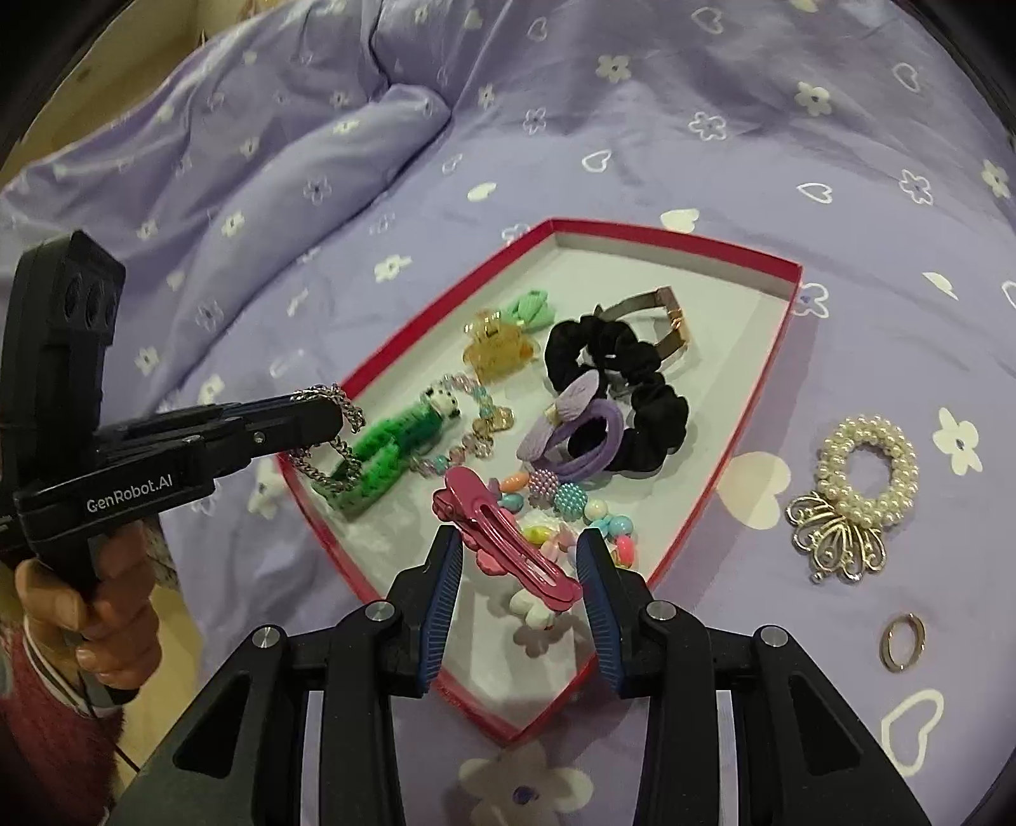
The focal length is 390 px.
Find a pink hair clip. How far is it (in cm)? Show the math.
Location: (508, 541)
Edge pixels: (444, 483), (562, 612)
Apparent size = sqrt((562 - 444)**2 + (612 - 483)**2) = 175 px
Actual size ~ 5.6 cm
Depth = focal length * actual size / apparent size = 390 * 5.6 / 175 = 12.5 cm
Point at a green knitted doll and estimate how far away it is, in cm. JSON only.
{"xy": [394, 445], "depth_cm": 20.1}
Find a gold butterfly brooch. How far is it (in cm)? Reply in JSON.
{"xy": [839, 537], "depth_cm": 11.4}
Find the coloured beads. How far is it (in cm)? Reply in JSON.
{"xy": [572, 502], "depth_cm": 15.6}
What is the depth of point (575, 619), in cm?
13.4
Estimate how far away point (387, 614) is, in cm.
7.6
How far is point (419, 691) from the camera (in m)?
0.07
